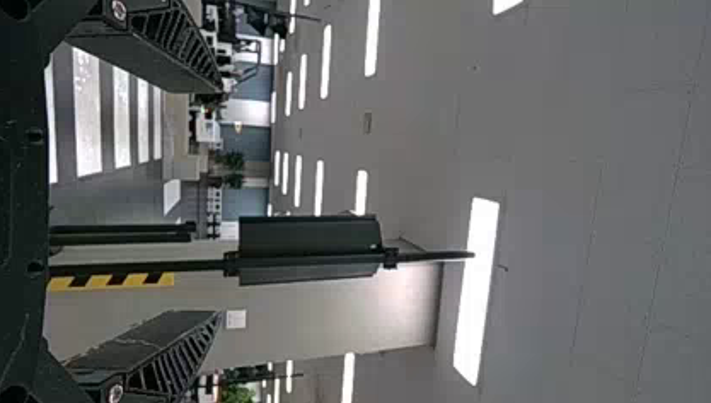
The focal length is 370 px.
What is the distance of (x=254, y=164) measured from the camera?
975.6 centimetres

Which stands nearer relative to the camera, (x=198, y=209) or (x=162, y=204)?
(x=162, y=204)

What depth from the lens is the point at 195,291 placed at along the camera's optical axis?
2.28 meters

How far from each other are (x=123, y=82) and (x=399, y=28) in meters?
2.88

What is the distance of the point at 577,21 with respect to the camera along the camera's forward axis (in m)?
1.78

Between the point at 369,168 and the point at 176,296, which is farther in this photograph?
the point at 369,168

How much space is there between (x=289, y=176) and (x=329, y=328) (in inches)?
269.20

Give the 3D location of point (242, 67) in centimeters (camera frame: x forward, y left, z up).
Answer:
(954.3, 291.3, 347.1)

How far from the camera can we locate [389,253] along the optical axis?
6.085ft

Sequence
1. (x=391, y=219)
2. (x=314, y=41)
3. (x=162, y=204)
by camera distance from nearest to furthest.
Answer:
(x=391, y=219) < (x=162, y=204) < (x=314, y=41)

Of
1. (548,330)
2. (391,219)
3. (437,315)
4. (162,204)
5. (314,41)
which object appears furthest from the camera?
(314,41)

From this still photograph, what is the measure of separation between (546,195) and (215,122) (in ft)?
26.62

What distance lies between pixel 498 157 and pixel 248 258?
1.60 metres

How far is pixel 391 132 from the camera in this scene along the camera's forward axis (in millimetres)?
3800

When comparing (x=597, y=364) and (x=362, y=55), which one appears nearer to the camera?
(x=597, y=364)

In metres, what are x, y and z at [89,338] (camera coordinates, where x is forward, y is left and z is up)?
(2.130, 1.540, -0.796)

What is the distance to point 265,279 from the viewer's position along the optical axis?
1.77 metres

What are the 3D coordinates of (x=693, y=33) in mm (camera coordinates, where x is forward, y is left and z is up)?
(1331, -1235, 616)

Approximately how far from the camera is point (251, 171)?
975.5 cm

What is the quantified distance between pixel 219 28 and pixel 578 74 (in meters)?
8.29

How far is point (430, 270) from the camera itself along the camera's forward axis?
281.7cm

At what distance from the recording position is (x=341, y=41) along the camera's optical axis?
548.4 centimetres

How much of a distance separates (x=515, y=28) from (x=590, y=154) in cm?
94.8
